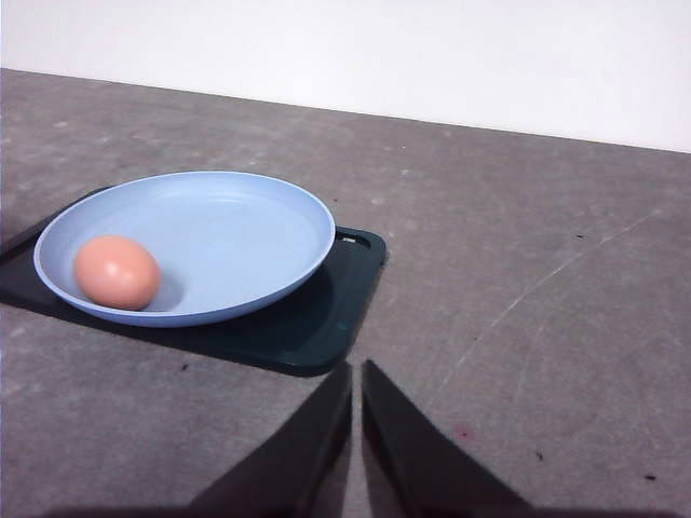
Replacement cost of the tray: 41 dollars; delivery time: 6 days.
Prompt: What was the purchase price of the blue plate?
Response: The purchase price of the plate cannot be determined from the photo.

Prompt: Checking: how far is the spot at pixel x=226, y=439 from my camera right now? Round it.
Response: 24cm

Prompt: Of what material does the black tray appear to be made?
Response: The black tray appears to be made of plastic.

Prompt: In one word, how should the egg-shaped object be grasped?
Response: Gently

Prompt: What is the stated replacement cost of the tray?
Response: 41 dollars

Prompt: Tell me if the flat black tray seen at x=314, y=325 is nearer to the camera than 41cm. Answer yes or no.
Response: yes

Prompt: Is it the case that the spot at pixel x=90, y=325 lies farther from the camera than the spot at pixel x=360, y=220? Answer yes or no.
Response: no

